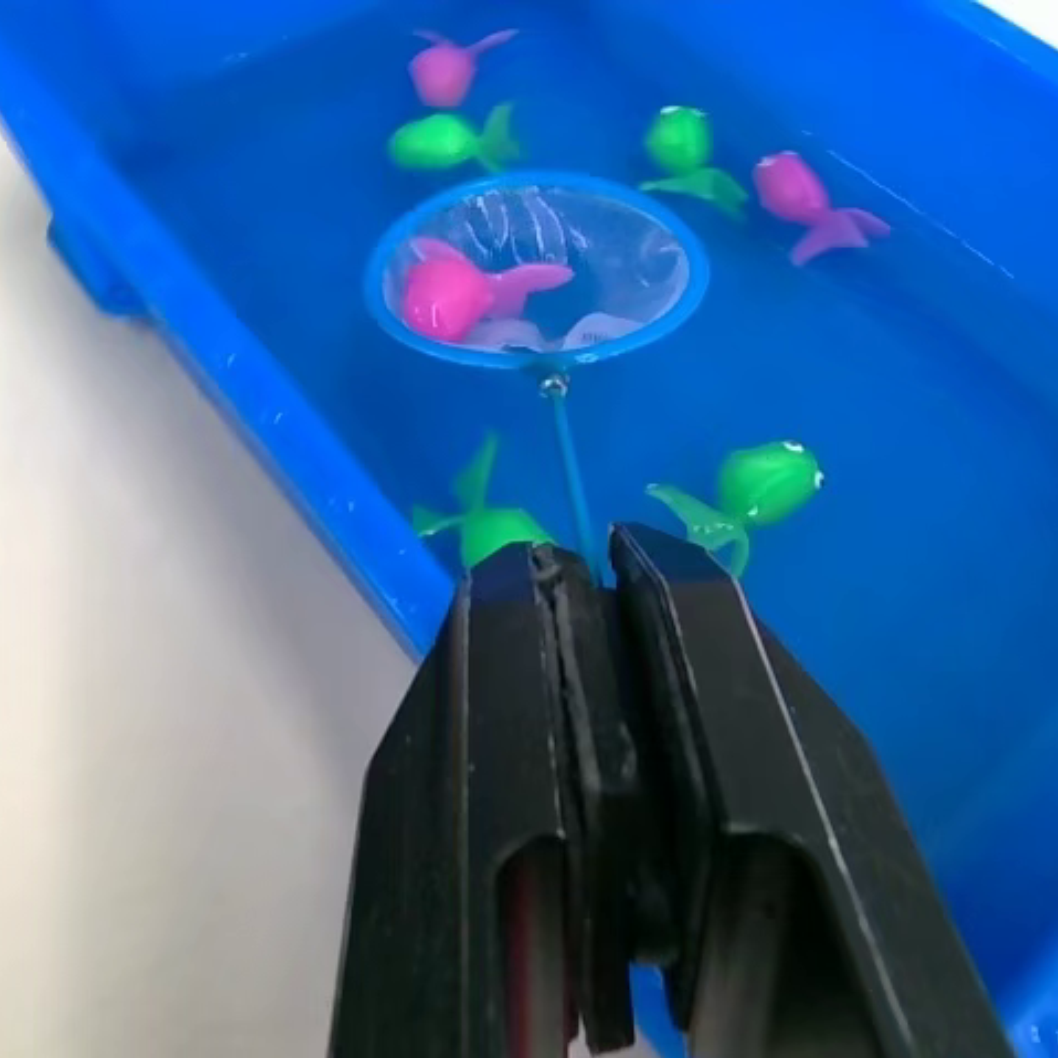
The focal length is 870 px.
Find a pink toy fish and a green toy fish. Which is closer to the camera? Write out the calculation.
Pink toy fish: at (791, 188), depth ~ 23.0 cm
Green toy fish: at (771, 480), depth ~ 19.1 cm
Compare the depths: 19.1 < 23.0
Closer: green toy fish
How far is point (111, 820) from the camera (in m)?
0.182
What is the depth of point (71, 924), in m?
0.172
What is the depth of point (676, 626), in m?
0.067
